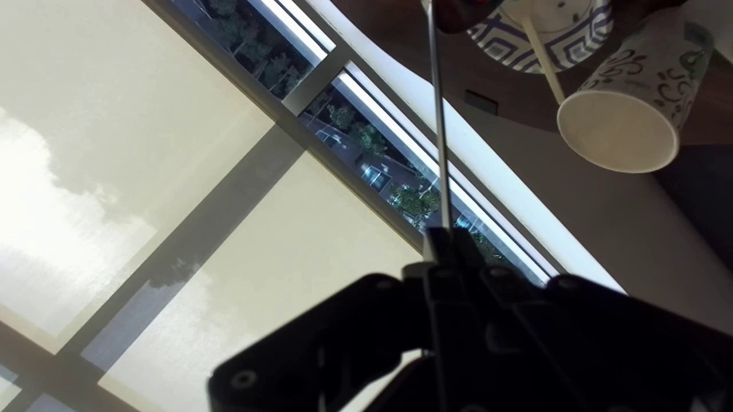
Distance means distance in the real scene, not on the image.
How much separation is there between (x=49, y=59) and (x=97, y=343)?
0.511 meters

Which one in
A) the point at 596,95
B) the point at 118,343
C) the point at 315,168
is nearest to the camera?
the point at 596,95

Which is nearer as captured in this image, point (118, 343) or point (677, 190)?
point (118, 343)

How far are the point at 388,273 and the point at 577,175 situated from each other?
547mm

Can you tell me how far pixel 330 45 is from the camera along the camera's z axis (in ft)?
3.347

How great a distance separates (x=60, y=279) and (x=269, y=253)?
358 mm

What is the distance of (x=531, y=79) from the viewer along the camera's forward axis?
483mm

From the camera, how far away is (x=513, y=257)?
1.304 meters

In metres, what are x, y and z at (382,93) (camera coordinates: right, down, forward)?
(0.033, -0.285, 1.048)

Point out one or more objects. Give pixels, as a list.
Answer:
- metal ladle [439,126]

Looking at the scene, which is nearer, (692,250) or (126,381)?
(126,381)

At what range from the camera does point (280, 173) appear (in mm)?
879

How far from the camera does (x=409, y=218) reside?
3.841 ft

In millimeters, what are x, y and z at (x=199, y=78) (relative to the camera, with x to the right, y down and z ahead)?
(-336, -256, 833)

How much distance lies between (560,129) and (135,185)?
732 mm

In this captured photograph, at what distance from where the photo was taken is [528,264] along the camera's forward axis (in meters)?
1.292

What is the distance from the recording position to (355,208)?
93.7 centimetres

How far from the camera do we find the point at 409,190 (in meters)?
1.167
